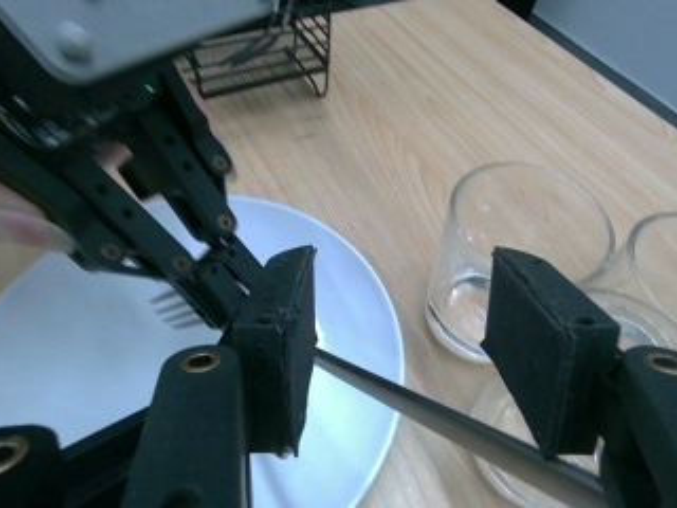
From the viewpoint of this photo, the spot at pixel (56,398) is 22 cm away.
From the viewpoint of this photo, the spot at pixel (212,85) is 33 cm away.
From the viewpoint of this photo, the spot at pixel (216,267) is 17 cm away.
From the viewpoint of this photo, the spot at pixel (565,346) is 7 cm away.
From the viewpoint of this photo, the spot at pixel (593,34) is 146 cm away.
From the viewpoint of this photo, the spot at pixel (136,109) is 15 cm away.
